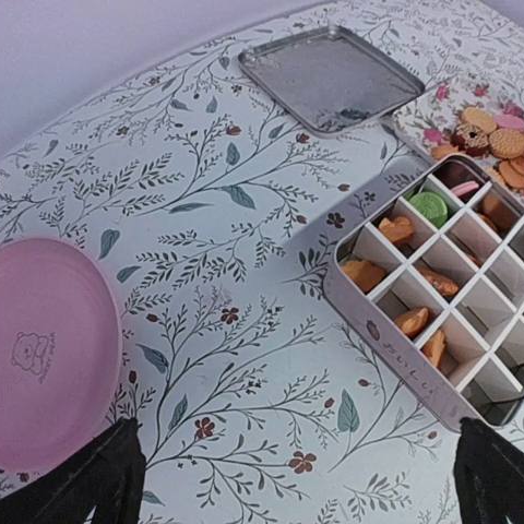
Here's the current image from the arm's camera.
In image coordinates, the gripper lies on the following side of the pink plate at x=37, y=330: right.
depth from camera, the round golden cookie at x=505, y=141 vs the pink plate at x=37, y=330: farther
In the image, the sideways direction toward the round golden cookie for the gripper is right.
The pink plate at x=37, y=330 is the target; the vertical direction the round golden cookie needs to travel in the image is down.
